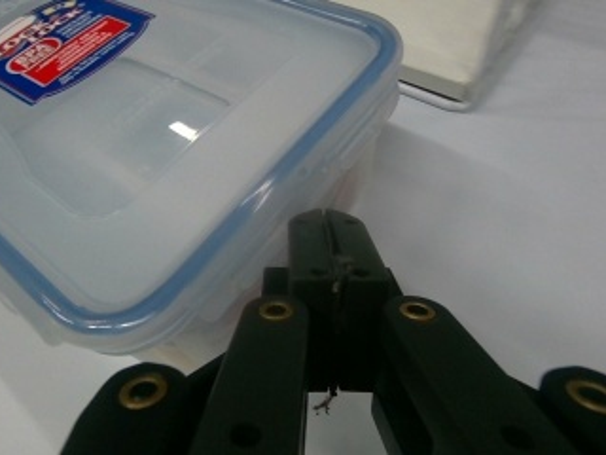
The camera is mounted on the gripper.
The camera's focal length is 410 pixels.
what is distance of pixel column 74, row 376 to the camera roughly 14.2 centimeters
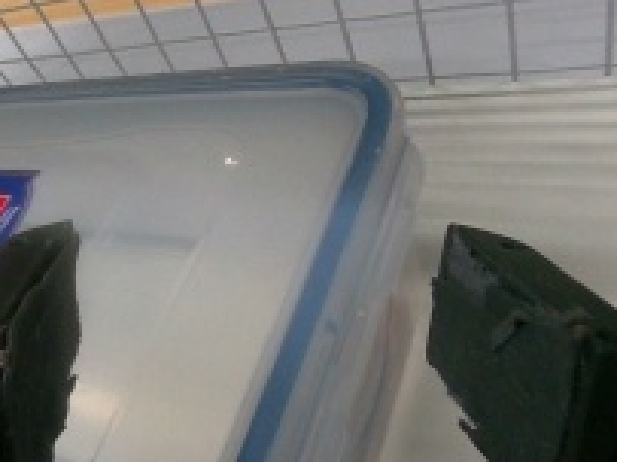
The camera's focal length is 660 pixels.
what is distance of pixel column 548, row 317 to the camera roughly 7.6 centimeters
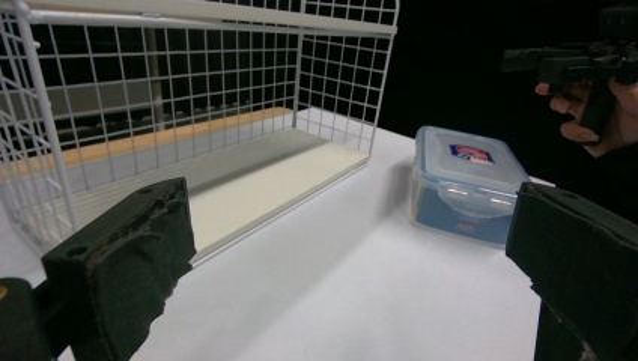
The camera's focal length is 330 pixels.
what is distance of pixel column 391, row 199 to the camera roughly 42.3 centimeters
